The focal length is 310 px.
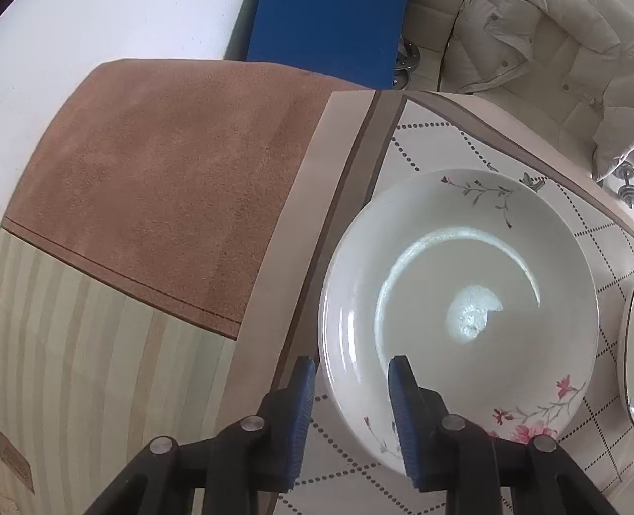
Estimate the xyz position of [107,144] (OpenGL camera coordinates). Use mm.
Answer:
(-188, 104, -216)

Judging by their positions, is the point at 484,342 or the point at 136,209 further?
the point at 136,209

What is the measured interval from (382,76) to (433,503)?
63.4cm

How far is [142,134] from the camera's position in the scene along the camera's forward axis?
217mm

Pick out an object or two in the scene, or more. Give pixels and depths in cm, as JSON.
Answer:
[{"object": "brown cloth", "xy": [165, 183], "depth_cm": 20.9}, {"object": "tabletop", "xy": [448, 153], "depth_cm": 21.5}, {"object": "floral plate", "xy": [457, 313], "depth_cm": 18.8}]

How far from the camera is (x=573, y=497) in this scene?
0.113ft

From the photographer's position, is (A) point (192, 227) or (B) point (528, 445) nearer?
(B) point (528, 445)

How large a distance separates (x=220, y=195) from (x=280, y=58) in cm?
44.4

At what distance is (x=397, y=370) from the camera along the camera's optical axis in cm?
9.9

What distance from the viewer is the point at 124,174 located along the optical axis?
0.210 meters

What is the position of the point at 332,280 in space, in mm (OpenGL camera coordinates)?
(8, -12, -160)

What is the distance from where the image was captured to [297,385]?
3.65 inches

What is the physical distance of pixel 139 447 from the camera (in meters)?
0.167

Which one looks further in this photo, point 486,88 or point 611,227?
point 486,88

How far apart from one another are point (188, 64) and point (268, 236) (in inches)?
7.88

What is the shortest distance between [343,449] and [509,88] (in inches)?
32.20

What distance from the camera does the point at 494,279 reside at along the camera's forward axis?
0.193 meters

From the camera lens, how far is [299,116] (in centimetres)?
22.0
